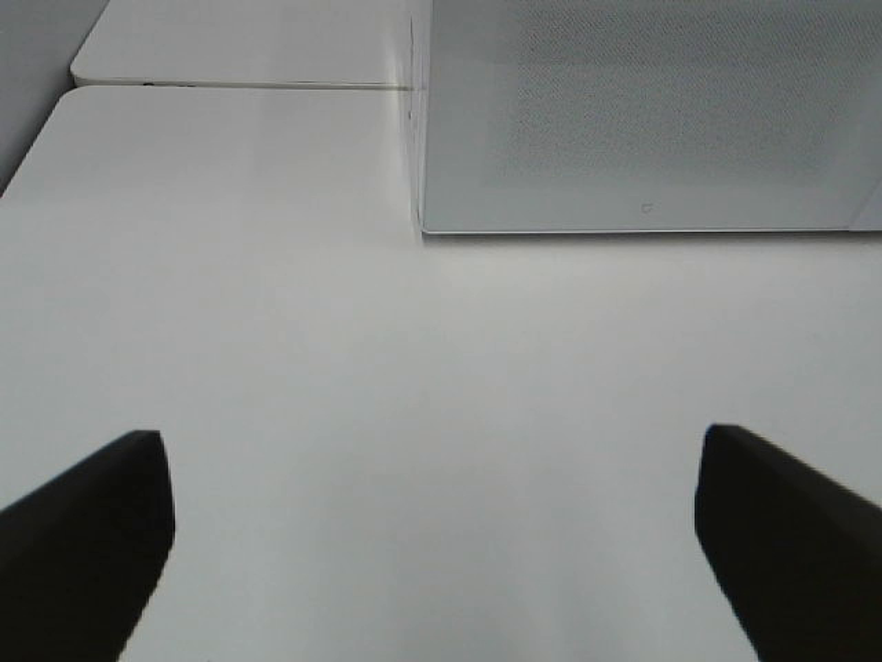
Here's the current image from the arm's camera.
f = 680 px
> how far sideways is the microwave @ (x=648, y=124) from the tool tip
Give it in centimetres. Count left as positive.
-14
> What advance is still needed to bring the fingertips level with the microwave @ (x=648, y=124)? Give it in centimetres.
33
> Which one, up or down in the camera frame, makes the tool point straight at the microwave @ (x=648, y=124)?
up
